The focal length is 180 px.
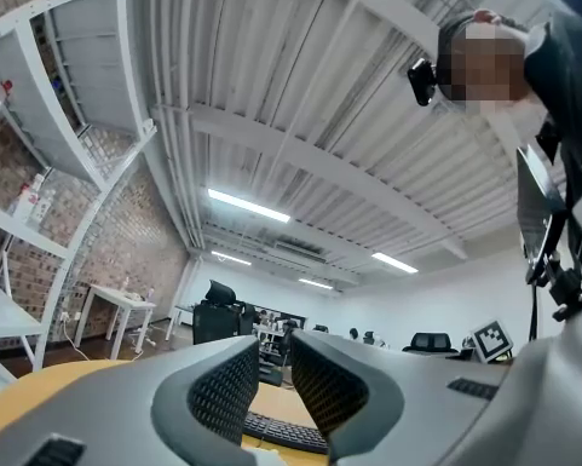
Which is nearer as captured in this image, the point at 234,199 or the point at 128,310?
the point at 128,310

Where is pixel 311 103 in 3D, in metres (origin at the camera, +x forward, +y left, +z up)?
(1.648, -0.224, 1.299)

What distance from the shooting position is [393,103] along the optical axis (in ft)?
4.838

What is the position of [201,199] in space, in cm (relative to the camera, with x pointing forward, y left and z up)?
(332.6, 174.8, 69.3)

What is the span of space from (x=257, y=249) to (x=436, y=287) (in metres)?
4.269

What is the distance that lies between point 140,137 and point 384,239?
4054 millimetres

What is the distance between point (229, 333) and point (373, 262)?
12.477ft

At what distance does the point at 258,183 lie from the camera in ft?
9.326

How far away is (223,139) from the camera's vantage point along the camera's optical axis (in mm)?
2173

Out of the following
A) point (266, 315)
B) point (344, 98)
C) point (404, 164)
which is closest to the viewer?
point (344, 98)

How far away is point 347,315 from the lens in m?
4.874

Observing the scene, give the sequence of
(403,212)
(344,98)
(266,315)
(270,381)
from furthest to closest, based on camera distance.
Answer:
(266,315) > (403,212) > (344,98) > (270,381)

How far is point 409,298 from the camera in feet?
12.305

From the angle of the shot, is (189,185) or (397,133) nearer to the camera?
(397,133)

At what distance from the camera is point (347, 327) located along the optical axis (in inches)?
183.67

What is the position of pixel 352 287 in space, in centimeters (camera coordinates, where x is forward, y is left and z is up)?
(527.4, -188.8, -162.5)

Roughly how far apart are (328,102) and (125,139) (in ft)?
6.657

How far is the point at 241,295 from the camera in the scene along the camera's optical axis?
171.09 inches

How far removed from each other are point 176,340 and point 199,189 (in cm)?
307.1

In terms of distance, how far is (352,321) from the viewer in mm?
4680

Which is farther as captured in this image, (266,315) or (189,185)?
(266,315)

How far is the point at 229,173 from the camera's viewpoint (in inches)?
107.61

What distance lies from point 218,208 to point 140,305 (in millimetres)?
2424
